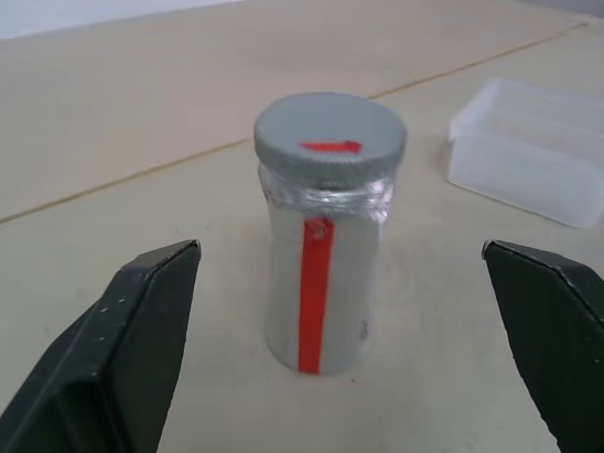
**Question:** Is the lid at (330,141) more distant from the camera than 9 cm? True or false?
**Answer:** true

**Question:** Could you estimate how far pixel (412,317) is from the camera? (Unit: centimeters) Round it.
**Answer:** ~20 cm

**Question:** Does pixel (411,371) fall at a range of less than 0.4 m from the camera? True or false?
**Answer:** true

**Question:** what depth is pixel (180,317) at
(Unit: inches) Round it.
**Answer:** ~3 in

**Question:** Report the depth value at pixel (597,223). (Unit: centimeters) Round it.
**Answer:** ~26 cm

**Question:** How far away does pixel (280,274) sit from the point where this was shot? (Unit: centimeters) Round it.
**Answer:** ~15 cm

